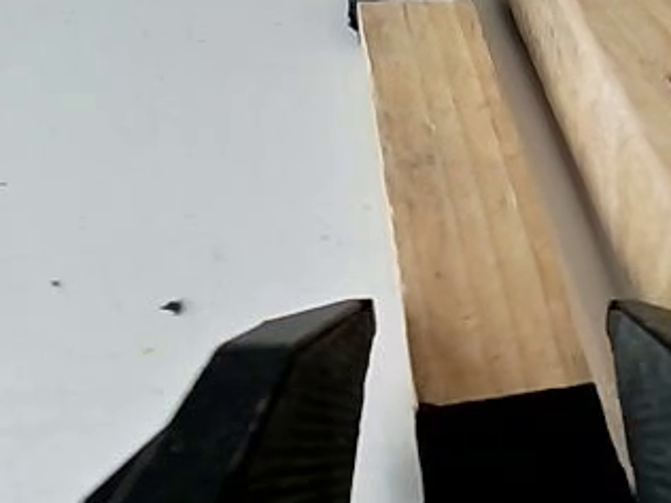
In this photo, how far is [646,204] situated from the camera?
9.8 centimetres

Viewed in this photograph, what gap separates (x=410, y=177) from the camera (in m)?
0.117

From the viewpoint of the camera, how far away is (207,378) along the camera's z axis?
7.1 cm

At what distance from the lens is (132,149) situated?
137 millimetres

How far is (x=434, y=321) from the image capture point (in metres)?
0.100

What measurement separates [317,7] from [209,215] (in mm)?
64

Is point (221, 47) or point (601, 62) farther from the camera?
point (221, 47)

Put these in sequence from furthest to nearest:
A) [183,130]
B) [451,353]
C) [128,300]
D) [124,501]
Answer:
[183,130], [128,300], [451,353], [124,501]

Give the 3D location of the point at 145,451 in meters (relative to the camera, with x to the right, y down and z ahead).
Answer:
(-0.017, 0.019, 0.065)

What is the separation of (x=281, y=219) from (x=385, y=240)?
20mm

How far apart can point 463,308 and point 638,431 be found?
3.3 centimetres

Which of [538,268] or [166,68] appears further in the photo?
[166,68]

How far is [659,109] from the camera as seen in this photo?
4.01 inches

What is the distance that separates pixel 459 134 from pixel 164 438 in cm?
7.8

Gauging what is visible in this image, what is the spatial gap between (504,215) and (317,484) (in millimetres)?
57

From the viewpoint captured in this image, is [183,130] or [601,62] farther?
[183,130]

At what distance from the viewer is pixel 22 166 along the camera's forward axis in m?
0.136

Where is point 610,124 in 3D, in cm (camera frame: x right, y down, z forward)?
(4.9, -2.3, 10.8)

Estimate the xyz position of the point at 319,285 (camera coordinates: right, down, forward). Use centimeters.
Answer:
(-0.2, 0.6, 11.5)

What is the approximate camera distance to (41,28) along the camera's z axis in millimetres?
160

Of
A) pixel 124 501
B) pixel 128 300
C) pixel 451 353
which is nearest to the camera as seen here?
pixel 124 501

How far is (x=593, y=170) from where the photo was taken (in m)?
0.115

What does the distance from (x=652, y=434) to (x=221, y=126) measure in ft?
0.337
